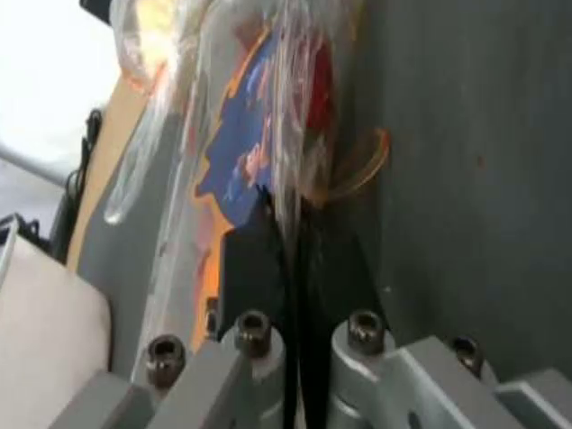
Operator: What's the distance to the point at (362, 85) from the camera position? In mm, please. Roughly is fine.
Robot: Looks like 168 mm.
Operator: How much greater is the camera distance to the point at (340, 53) than to the point at (106, 428)? In mm, please. Roughly is fine.
Robot: The point at (340, 53) sits 95 mm further back.
Operator: Roughly how much farther back than the point at (205, 426) is the point at (3, 230)? In mm, please. Roughly is fine.
Robot: My estimate is 684 mm.
Operator: Tell me how far into the scene the point at (142, 22) sits, measured from the camera. In mm, please. Roughly is fine.
Robot: Estimated at 311 mm.
Operator: Range to the point at (256, 336)? In mm, please. Roughly is fine.
Robot: I'd estimate 89 mm.
Operator: Could you work out the distance between the point at (106, 428) and the point at (3, 230)? In mm, please. Roughly is fine.
Robot: It comes to 837 mm.
Operator: distance from the point at (256, 336) to the point at (142, 22)? In mm, please. Roughly is fine.
Robot: The distance is about 272 mm.
